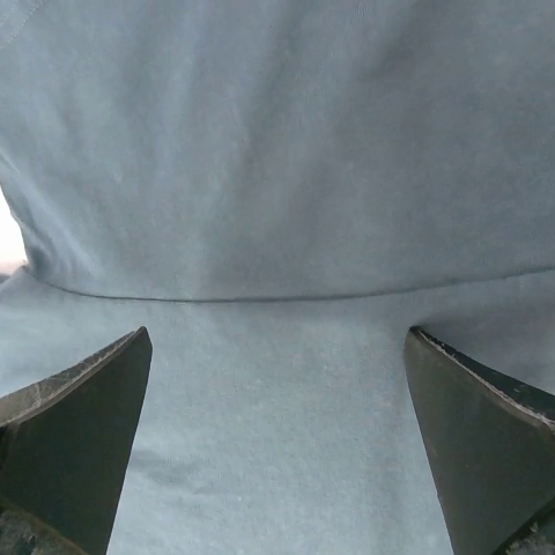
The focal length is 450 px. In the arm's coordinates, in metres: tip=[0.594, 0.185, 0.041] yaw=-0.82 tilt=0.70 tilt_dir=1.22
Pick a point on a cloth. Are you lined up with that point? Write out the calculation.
Cloth: pixel (275, 184)
Going straight down, the gripper lands at: (295, 322)
Offset right in the picture ~ -0.005 m
Offset up in the picture ~ 0.050 m
Picture right, in the arm's axes = (cos(yaw), sin(yaw)) = (cos(-0.82), sin(-0.82)) = (0.682, -0.731)
Picture up, in the arm's axes = (-sin(yaw), cos(yaw)) = (0.731, 0.682)
Move = offset right * picture right + offset up * picture up = -0.005 * (0.682, -0.731) + 0.050 * (0.731, 0.682) = (0.033, 0.038) m
Target = tip + move = (0.594, 0.185) + (0.033, 0.038) = (0.627, 0.223) m
Distance to move = sqrt(0.033**2 + 0.038**2) = 0.050 m
Lined up (within 0.02 m)? 0.050 >= 0.02, so no
